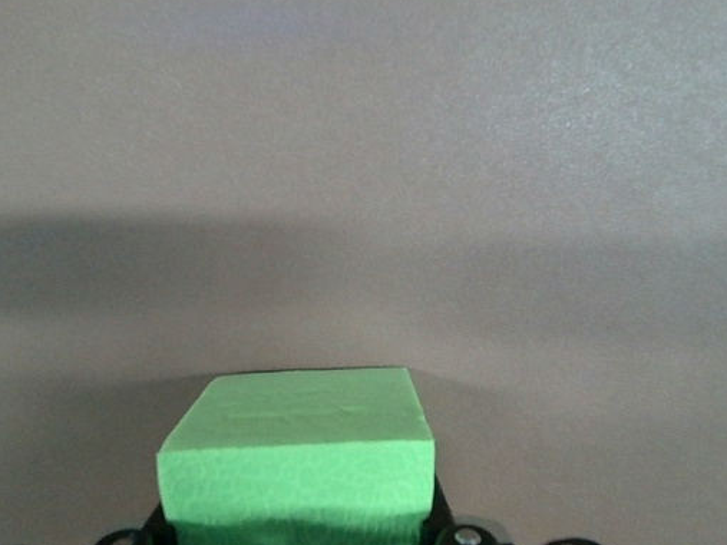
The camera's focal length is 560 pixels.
Input: Kindly provide the distance between the green block at pixel 297,453 and the spot at pixel 426,152. (Unit: cm) Roughly is fine. Just the number.
Output: 10
Input: How far into the scene is the spot at pixel 337,448, counting from the camera? (Unit: cm) Roughly is fine. Just the number.
Output: 12
Input: Could you check which is nearer to the camera, the spot at pixel 93,399 or the green block at pixel 297,453?
Output: green block at pixel 297,453
Input: What's the depth of the spot at pixel 88,55 in this frame? (Unit: cm) Roughly is fine. Just the number.
Output: 16
Input: the spot at pixel 633,38 further than 30 centimetres from cam
Output: No
